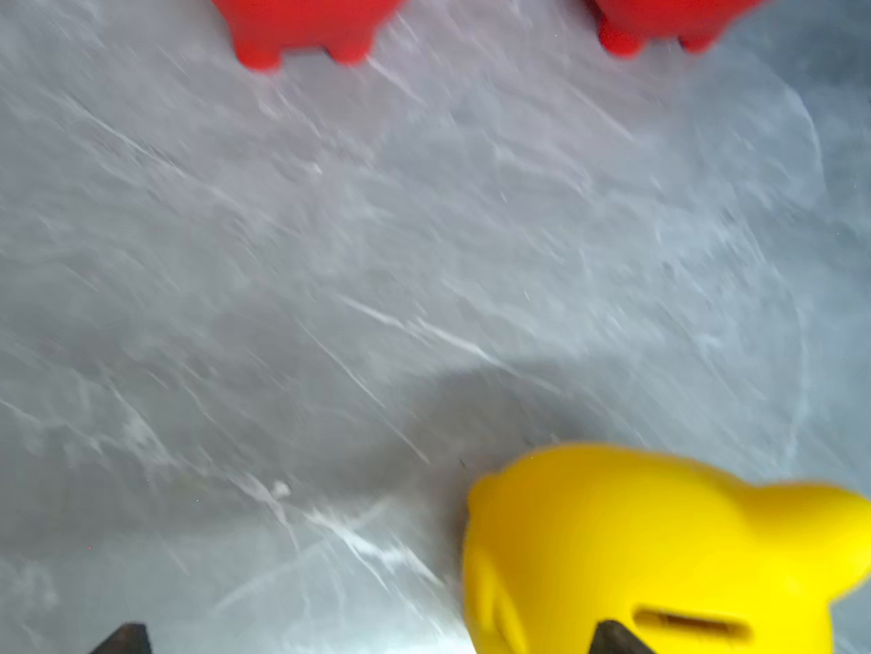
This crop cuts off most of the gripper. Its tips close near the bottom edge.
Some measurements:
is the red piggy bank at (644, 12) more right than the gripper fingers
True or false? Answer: True.
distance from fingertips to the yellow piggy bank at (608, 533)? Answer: 0.081 m in a straight line.
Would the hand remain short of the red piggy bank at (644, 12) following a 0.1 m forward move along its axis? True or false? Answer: True.
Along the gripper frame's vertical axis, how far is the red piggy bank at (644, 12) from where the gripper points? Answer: Roughly 0.143 m up.
